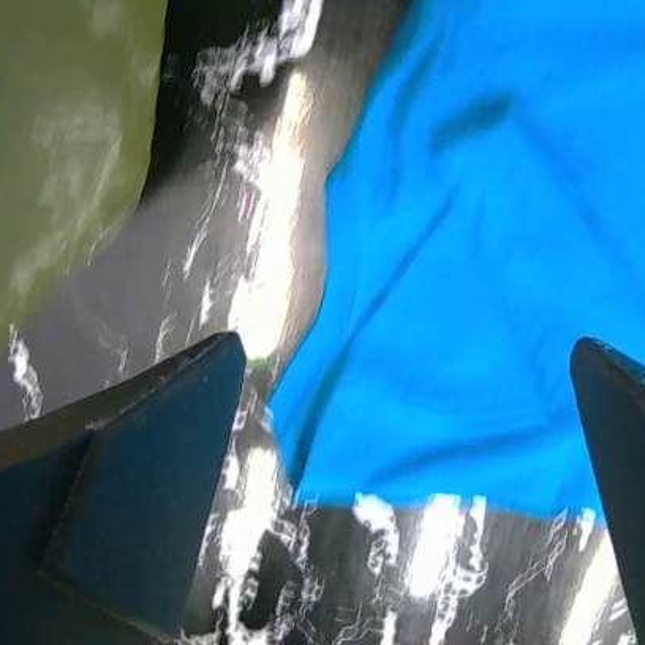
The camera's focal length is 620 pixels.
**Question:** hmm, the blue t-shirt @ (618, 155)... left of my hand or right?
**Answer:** Going by the photo, right.

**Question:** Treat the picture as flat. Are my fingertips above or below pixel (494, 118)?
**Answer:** The fingertips appear below pixel (494, 118) in the picture.

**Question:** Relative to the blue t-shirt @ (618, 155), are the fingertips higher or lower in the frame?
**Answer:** In the frame, the fingertips appear lower than the blue t-shirt @ (618, 155).

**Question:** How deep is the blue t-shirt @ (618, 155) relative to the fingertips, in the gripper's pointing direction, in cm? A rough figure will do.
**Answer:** Roughly 13 centimetres ahead of the tips.

